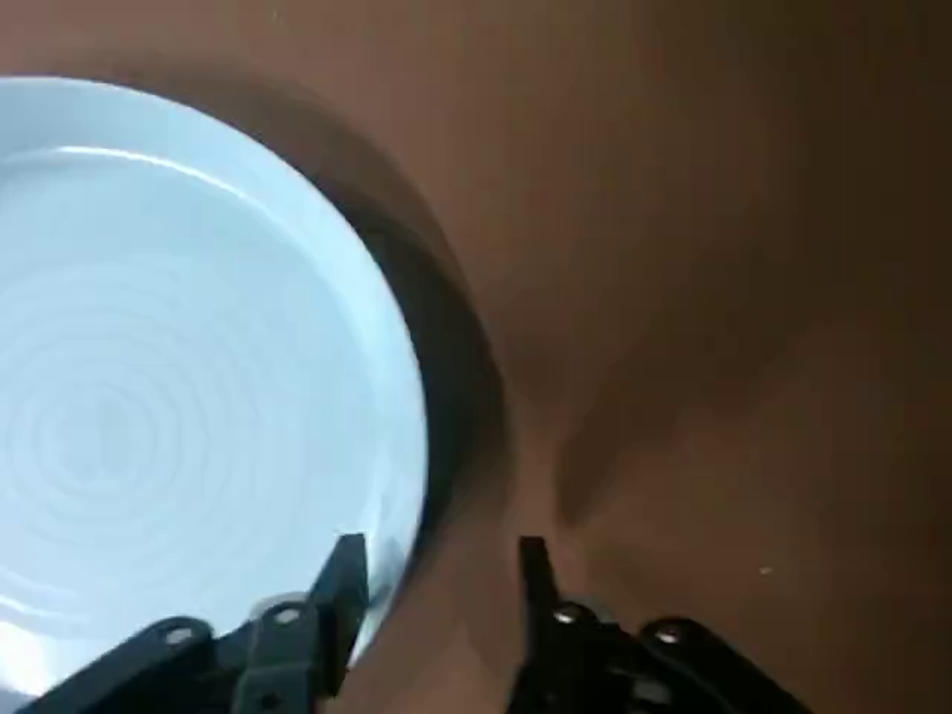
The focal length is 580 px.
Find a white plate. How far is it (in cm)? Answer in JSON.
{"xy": [213, 393], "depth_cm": 16.4}
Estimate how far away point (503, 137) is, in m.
0.165
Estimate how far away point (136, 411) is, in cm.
16.5
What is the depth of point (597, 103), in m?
0.167
